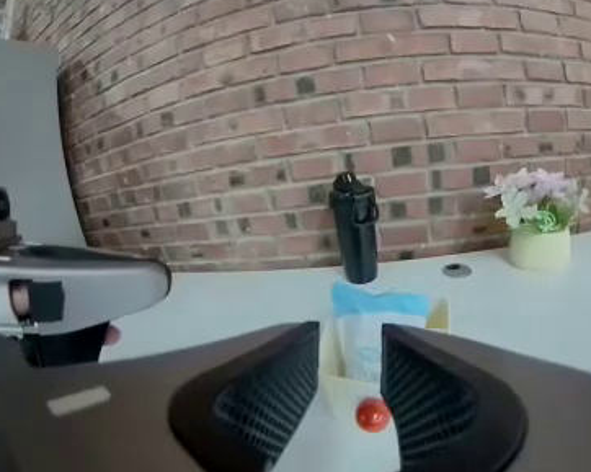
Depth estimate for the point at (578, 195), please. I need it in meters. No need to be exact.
Approximately 0.26 meters.
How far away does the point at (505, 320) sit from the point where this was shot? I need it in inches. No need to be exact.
Maybe 11 inches.
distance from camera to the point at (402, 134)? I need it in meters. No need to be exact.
0.43 meters or so.
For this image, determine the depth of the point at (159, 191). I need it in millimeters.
I'd say 639 millimeters.
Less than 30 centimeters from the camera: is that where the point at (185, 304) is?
No.
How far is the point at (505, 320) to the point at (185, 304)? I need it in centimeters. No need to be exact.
I get 60 centimeters.
